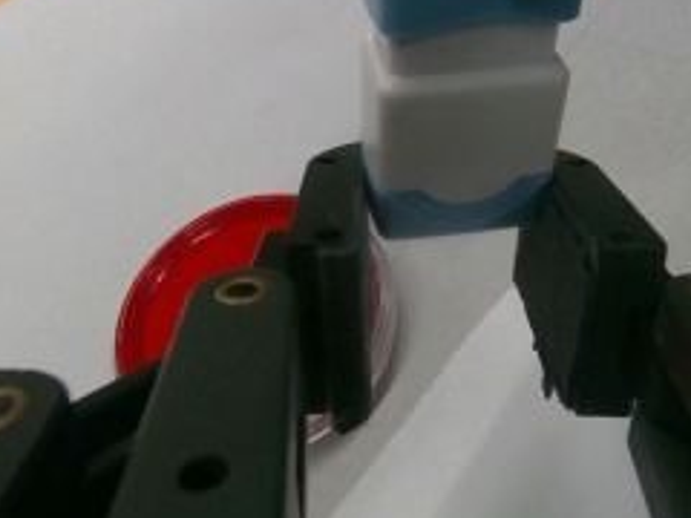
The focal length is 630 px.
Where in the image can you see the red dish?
(211,271)

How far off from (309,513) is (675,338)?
0.354 ft

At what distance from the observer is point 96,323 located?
0.21 m

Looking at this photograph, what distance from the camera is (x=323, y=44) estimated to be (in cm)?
25.9

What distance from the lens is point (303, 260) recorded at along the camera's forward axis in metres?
0.08

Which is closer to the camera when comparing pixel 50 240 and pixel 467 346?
pixel 467 346

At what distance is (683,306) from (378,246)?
4.80 inches

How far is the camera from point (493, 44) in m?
0.09

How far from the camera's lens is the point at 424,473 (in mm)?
150

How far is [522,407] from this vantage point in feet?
0.50

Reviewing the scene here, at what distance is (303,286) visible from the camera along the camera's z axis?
85 mm

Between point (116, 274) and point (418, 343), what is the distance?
108 millimetres

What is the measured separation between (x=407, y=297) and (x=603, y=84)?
10.3 centimetres

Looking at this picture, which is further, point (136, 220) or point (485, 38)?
point (136, 220)

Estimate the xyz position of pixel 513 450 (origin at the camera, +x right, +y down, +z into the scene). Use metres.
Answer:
(0.041, 0.046, 0.147)

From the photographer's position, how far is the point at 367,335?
0.09 metres

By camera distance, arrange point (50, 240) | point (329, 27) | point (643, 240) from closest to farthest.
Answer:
point (643, 240)
point (50, 240)
point (329, 27)

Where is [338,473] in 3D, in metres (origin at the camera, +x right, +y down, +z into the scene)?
(-0.001, 0.054, 0.157)
